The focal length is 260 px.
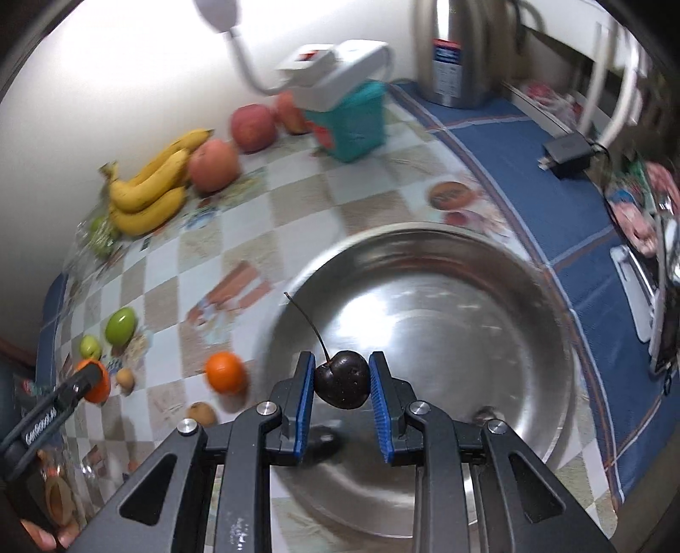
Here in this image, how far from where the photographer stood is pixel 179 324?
0.240 metres

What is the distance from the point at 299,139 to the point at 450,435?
376 millimetres

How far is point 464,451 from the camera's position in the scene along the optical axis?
0.198 feet

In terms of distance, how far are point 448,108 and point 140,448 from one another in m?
0.615

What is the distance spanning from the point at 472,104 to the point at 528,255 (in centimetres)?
27.6

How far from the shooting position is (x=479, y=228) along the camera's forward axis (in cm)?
21.3

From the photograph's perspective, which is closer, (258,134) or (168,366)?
(168,366)

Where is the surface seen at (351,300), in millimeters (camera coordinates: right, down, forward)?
(10, 7, 209)

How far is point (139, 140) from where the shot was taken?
296 millimetres

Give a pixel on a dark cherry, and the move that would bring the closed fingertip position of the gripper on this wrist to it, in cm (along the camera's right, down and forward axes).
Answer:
(342, 380), offset (0.1, 0.1, -2.3)

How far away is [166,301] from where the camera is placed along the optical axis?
0.256 meters

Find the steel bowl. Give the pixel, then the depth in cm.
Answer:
(531,298), 15.7 cm

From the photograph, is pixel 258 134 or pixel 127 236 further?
pixel 127 236

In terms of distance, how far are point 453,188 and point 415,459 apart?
25.2 cm

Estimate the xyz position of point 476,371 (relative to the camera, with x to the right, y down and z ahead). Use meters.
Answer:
(0.104, 0.059, 0.170)

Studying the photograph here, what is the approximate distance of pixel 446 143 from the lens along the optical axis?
10.38 inches

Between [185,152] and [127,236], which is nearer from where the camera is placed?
[185,152]

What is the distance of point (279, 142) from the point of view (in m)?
0.329

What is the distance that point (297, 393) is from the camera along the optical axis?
0.084 metres
